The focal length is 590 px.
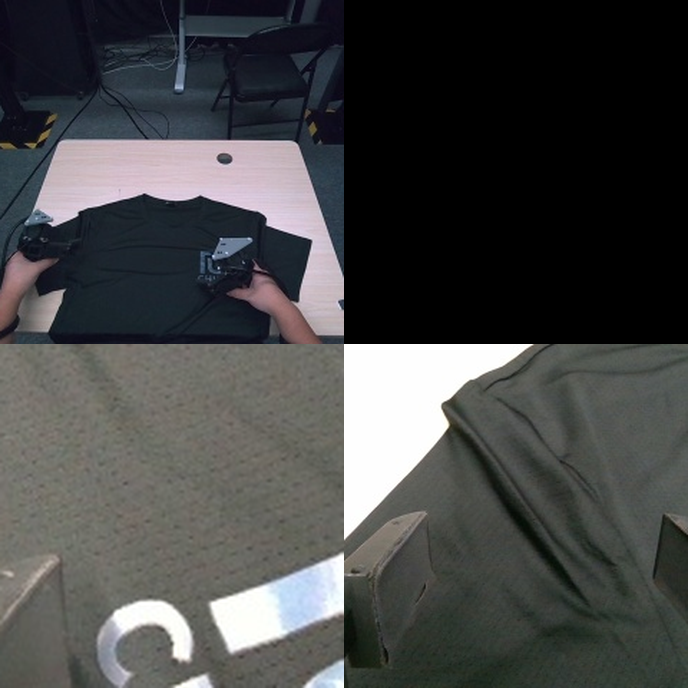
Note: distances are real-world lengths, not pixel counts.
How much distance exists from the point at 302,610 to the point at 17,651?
0.166 feet

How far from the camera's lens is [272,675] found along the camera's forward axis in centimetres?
9.6

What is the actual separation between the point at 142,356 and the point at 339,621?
0.077 metres

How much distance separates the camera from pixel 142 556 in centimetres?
11.2

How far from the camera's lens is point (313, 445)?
0.398 feet

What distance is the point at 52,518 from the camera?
0.388ft

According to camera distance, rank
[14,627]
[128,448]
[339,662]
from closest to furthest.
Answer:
[14,627]
[339,662]
[128,448]

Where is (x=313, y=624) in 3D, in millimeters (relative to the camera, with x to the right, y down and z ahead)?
(25, 19, 100)

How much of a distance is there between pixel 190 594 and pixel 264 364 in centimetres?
6.0

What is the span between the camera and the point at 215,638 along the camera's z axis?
101 mm

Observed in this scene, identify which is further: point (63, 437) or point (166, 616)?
point (63, 437)

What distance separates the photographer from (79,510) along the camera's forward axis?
4.67 inches

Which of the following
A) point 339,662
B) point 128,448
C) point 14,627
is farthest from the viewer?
point 128,448

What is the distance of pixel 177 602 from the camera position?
10.6 cm

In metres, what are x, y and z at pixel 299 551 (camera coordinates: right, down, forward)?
(0.024, 0.007, 0.108)

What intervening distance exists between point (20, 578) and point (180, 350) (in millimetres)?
80

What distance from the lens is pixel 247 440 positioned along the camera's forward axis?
12.4 cm

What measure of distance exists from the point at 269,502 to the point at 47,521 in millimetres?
43

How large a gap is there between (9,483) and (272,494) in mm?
53

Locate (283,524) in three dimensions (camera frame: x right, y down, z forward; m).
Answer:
(0.022, 0.002, 0.112)

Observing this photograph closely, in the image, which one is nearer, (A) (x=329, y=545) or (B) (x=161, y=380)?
(A) (x=329, y=545)

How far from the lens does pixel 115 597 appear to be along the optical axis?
0.108 m
